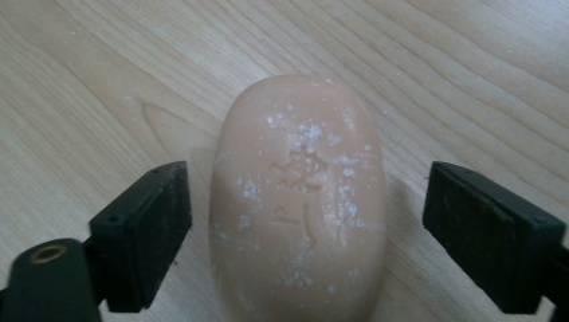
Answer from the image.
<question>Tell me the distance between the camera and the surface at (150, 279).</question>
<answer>2.6 inches</answer>
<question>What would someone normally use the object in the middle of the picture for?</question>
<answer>It looks like a bar of soap, which is used for washing hands or the body.</answer>
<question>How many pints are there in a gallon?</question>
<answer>Eight pints</answer>
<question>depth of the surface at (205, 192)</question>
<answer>4.6 inches</answer>
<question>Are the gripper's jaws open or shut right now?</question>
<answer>They're open</answer>
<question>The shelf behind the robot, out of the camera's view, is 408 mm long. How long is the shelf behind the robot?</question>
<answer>The shelf behind the robot is 408 mm long.</answer>
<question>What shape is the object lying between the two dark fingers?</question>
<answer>A rounded oval</answer>
